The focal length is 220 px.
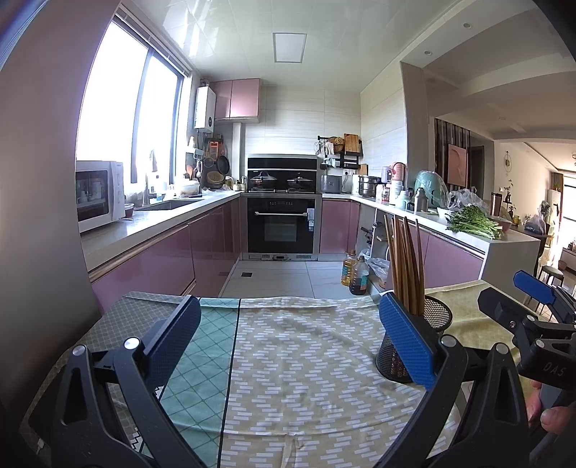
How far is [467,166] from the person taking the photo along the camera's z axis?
284.0cm

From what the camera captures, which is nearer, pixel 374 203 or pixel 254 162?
pixel 374 203

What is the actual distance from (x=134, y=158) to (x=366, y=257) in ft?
6.948

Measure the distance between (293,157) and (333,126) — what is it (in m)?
0.734

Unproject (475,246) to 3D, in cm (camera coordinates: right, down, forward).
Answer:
(73.0, 5.0, 64.7)

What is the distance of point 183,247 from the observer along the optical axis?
97.3cm

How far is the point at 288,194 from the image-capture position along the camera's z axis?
2379 mm

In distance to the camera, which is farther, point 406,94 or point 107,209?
point 406,94

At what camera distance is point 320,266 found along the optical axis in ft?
8.001

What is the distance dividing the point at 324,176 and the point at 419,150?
1.148 meters

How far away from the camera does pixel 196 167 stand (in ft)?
7.237

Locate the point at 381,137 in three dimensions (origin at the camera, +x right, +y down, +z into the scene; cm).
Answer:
(101.1, -106.4, 214.9)

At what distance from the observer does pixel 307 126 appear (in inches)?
106.70

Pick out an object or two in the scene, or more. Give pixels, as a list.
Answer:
- holder [432,317]

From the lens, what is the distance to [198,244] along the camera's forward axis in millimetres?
1188

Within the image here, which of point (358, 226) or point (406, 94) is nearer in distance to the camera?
point (406, 94)

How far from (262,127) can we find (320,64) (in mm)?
1157

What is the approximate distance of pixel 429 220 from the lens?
97.7 centimetres
